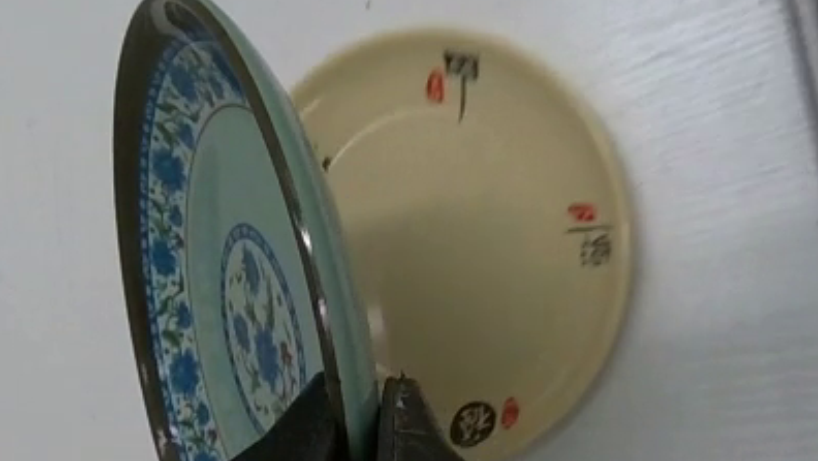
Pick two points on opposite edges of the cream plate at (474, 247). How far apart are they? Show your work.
Actual size ~ 14.3 cm
Edge pixels: (425, 29), (555, 426)
Size in the image = sqrt((555 - 425)**2 + (426 - 29)**2) = 418 px
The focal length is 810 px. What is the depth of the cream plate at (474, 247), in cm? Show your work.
Distance from the camera = focal length * actual size / size in the image = 810 * 14.3 / 418 = 27.7 cm
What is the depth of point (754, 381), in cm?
24.3
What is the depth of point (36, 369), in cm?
38.8
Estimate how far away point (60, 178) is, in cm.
37.3
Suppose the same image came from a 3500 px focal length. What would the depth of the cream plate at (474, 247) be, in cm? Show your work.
Distance from the camera = focal length * actual size / size in the image = 3500 * 14.3 / 418 = 119.7 cm
